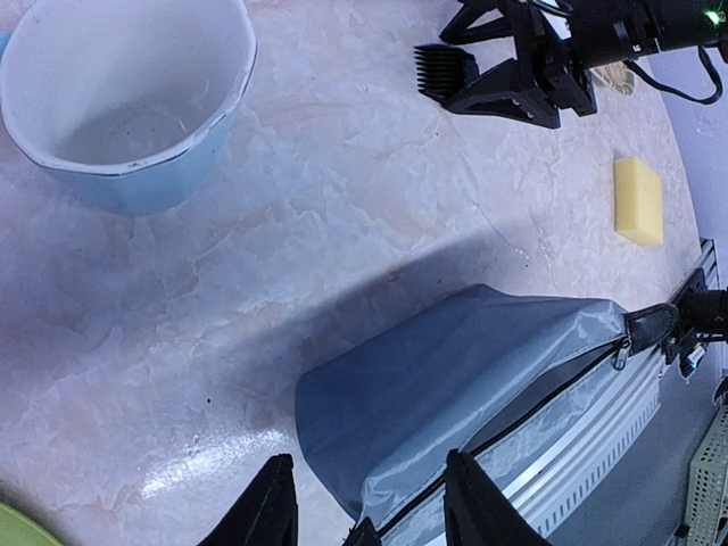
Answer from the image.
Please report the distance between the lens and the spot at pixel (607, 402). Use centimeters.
Its depth is about 35 cm.
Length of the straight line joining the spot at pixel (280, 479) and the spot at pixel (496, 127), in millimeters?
About 299 mm.
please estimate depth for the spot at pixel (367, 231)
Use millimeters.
It's roughly 245 mm from the lens.
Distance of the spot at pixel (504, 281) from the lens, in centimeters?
Maybe 29 cm.
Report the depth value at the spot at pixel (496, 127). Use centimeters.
About 30 cm.
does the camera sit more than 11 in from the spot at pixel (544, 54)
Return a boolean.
false
